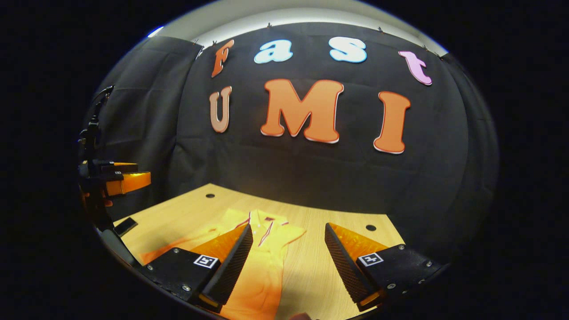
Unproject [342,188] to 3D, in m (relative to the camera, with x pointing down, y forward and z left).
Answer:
(0.125, 0.604, -0.256)

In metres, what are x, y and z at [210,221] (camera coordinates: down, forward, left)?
(0.247, 0.451, 0.285)

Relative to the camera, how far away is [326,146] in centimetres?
57.4

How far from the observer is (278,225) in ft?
1.582

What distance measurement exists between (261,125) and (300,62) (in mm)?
402

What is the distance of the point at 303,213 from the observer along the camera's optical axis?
60.9cm

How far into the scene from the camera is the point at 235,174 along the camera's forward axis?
76.3 centimetres

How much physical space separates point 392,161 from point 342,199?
308 mm

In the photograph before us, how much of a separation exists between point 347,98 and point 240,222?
69.5 cm

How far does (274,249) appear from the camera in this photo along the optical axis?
0.348m

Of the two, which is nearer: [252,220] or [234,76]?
[252,220]

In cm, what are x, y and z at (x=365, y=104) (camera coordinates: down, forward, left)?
(-27.6, 47.0, -32.8)

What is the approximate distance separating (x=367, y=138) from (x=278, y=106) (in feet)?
1.346

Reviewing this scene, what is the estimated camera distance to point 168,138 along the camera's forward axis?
0.670 meters

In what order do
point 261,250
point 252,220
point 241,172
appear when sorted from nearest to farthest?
point 261,250 < point 252,220 < point 241,172

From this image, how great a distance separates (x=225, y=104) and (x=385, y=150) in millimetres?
824

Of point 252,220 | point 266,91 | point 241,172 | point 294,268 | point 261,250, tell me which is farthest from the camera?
point 241,172

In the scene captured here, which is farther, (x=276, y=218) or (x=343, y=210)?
(x=343, y=210)

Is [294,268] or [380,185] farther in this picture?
[380,185]

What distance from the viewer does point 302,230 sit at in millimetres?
465

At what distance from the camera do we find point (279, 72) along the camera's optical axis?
1.780 ft

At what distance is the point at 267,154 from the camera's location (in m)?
0.666

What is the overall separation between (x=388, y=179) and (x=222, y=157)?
87.0 centimetres
